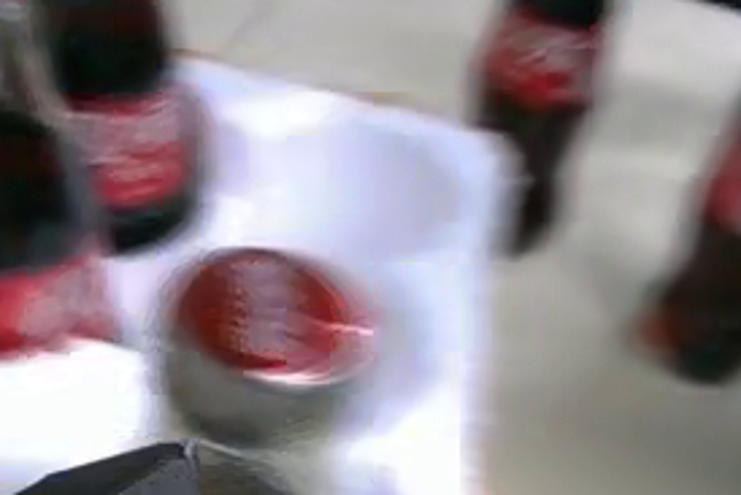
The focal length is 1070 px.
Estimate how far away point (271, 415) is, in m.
0.150
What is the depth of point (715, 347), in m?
0.423
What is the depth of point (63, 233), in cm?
24.1
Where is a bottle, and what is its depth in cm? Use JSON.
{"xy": [542, 55], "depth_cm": 41.3}
